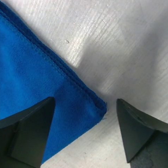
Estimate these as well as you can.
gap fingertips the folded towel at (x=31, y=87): 0.071 metres
